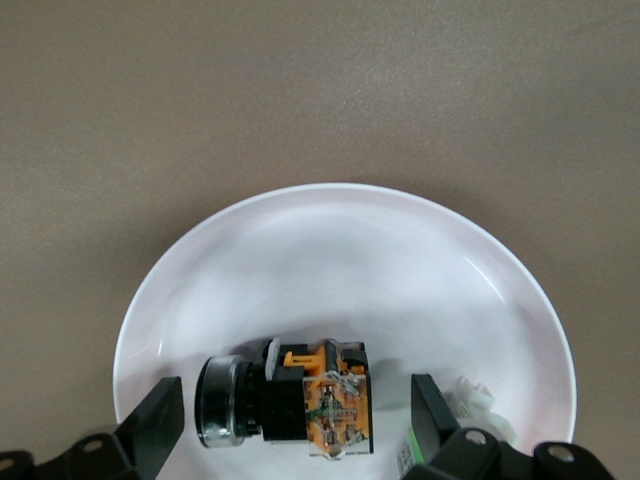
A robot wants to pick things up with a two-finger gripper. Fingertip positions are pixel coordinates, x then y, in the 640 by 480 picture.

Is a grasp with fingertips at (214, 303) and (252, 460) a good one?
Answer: Yes

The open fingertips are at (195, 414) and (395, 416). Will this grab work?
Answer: Yes

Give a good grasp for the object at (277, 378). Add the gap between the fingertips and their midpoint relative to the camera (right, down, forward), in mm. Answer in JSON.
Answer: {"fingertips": [[290, 322], [290, 457]], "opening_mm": 64, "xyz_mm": [-13, 64, 163]}

